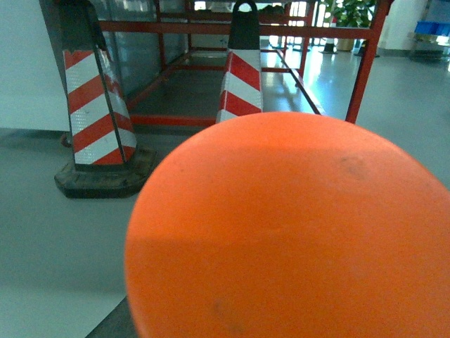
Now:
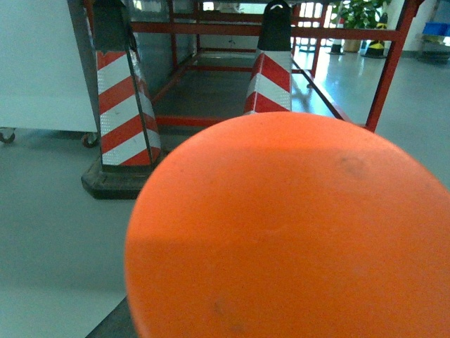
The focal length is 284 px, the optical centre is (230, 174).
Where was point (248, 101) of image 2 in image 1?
[221, 100]
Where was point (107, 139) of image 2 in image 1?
[78, 139]
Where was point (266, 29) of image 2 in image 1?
[235, 27]
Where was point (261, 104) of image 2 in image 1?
[232, 103]
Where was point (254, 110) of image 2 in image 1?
[224, 108]
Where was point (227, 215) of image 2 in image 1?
moved
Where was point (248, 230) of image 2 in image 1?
moved
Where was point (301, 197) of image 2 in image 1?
moved
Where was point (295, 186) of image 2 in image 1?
moved
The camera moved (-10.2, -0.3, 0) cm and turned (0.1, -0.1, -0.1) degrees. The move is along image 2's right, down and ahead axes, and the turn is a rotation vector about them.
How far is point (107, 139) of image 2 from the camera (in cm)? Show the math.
Same point in image 1: (78, 139)
Lens distortion: small
Corrected for the turn = (78, 139) rotated by (-0.1, 0.1, 0.1) degrees = (79, 139)
Parallax in x = 79 − 107 = -28 px
Pixels from centre = 79 − 230 = -151 px
Depth = (focal length × move right − pixels from centre × move ahead) / parallax = (284 × (-10.2) − (-151) × 0) / (-28) = (-2896.8 − 0) / (-28) = -2896.8 / (-28) = 103.5 cm
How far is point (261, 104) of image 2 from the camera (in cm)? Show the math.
Same point in image 1: (232, 103)
Lens distortion: small
Corrected for the turn = (232, 103) rotated by (-0.1, 0.1, 0.1) degrees = (233, 104)
Parallax in x = 233 − 261 = -28 px
Pixels from centre = 233 − 230 = 3 px
Depth = (focal length × move right − pixels from centre × move ahead) / parallax = (284 × (-10.2) − 3 × 0) / (-28) = (-2896.8 − 0) / (-28) = -2896.8 / (-28) = 103.5 cm
